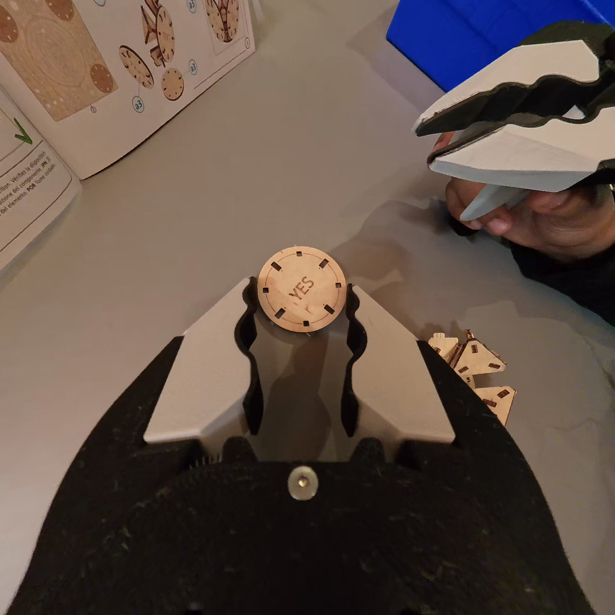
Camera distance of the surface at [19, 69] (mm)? 104 millimetres
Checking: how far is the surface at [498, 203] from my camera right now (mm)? 142 millimetres
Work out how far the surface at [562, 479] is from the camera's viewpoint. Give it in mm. 191 millimetres
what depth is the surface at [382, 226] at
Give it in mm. 205 millimetres
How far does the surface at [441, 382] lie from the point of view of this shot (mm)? 76 millimetres
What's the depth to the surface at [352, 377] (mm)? 77 millimetres
